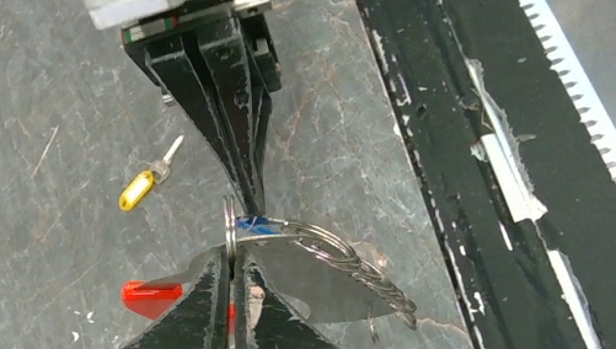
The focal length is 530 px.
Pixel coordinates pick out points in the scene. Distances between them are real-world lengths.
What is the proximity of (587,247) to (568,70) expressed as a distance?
13.0 centimetres

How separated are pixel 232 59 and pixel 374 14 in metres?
0.257

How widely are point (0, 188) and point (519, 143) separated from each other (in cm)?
56.4

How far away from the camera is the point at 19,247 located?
56.0cm

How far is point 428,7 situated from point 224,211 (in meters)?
0.249

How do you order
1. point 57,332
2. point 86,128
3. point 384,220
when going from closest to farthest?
point 384,220 → point 57,332 → point 86,128

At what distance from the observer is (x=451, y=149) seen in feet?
1.385

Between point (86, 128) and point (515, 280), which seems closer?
point (515, 280)

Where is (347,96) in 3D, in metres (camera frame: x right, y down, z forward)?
(0.032, -0.067, 0.472)

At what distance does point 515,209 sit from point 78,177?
433 millimetres

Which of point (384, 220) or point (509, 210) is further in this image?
point (384, 220)

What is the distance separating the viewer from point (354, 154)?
0.450 meters

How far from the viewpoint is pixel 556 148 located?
0.393 meters

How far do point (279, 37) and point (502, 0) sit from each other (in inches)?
7.70

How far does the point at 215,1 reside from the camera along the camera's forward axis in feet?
0.857

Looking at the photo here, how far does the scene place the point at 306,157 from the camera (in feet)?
1.525

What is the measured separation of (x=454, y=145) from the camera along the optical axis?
42.3 centimetres

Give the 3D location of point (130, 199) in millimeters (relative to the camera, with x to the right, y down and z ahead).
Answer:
(-178, 25, 515)

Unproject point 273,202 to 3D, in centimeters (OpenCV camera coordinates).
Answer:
(-3.1, 2.4, 46.2)

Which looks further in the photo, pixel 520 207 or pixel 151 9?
pixel 520 207

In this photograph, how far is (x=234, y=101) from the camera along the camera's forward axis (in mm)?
289

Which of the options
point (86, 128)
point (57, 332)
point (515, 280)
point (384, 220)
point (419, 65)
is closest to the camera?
point (515, 280)

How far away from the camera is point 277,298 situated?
4.22 inches
